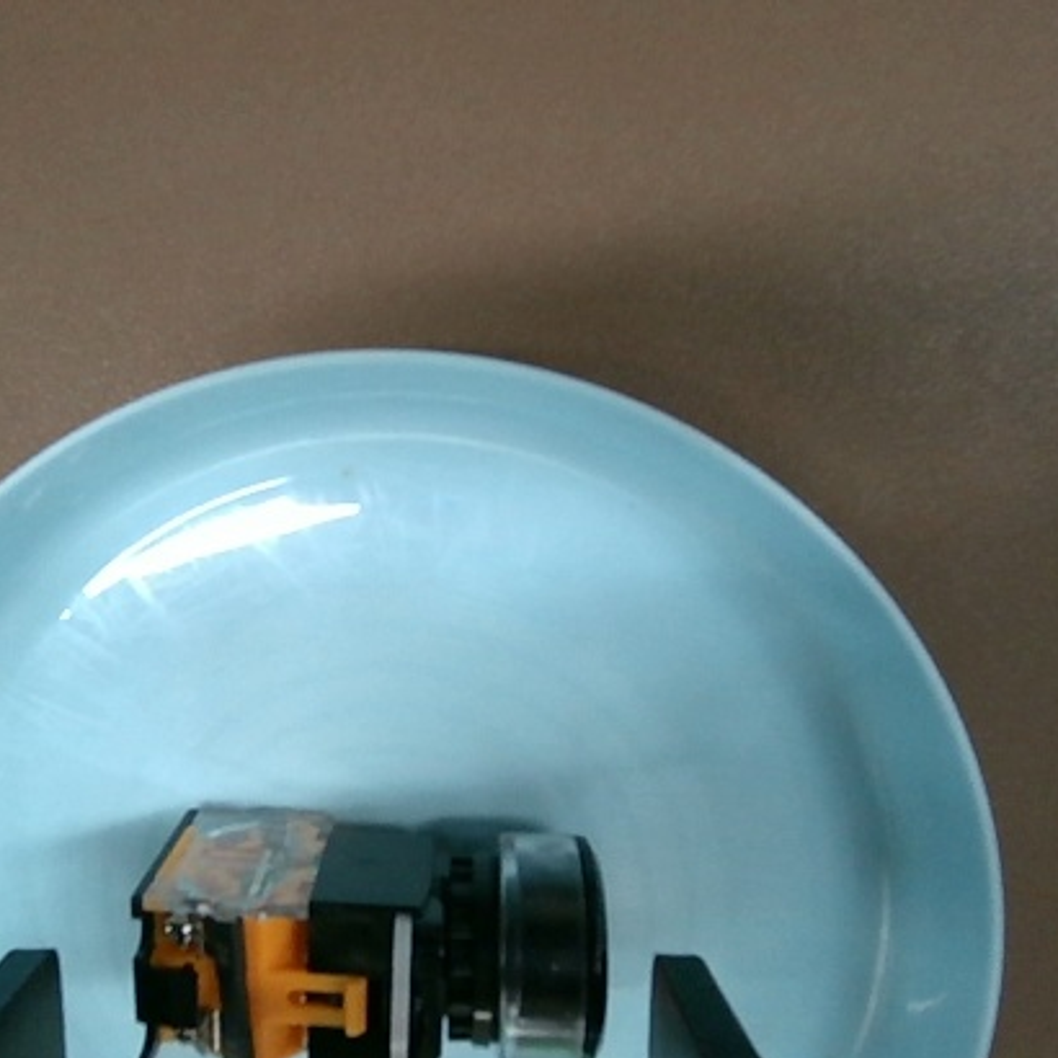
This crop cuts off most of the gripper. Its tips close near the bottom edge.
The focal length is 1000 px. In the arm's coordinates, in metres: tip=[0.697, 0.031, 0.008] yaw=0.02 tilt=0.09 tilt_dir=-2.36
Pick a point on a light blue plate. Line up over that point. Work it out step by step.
Light blue plate: pixel (385, 587)
Going straight down, the gripper lands at: (355, 1008)
Gap right in the picture ≈ 0.005 m
Gap up in the picture ≈ 0.069 m
Picture right, in the arm's axes = (cos(yaw), sin(yaw)) = (cos(0.02), sin(0.02)) = (1.000, 0.020)
Picture up, in the arm's axes = (-sin(yaw), cos(yaw)) = (-0.020, 1.000)
Move = gap right · picture right + gap up · picture up = 0.005 · (1.000, 0.020) + 0.069 · (-0.020, 1.000) = (0.004, 0.069) m
Goal = tip + move = (0.697, 0.031) + (0.004, 0.069) = (0.701, 0.100) m
Length of the move = √(0.004² + 0.069²) = 0.069 m
Lined up before moving (within 0.02 m)? 0.069 ≥ 0.02, so no
